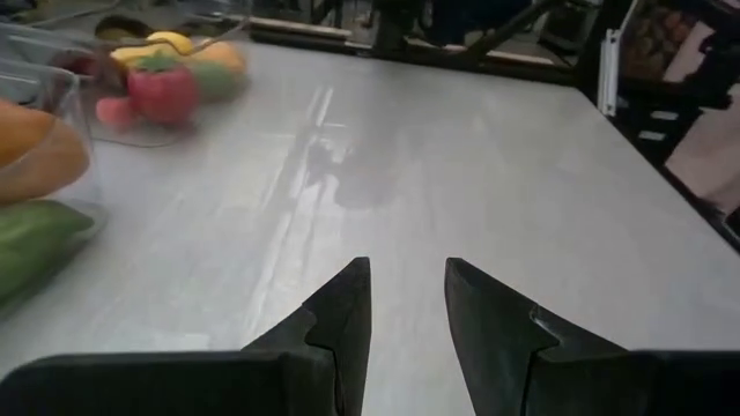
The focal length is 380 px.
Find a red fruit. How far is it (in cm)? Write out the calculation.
Pixel: (163, 87)
Edges: (144, 116), (181, 65)
Size in pixels = √((181 − 144)² + (116 − 65)²) = 63 px
True size ≈ 6.8 cm
Distance = focal length × true size / size in pixels = 380 × 6.8 / 63 = 41.0 cm
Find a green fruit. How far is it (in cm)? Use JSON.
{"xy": [216, 81], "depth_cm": 48.2}
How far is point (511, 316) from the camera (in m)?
0.069
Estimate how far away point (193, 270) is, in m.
0.276
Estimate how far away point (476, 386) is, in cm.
8.1
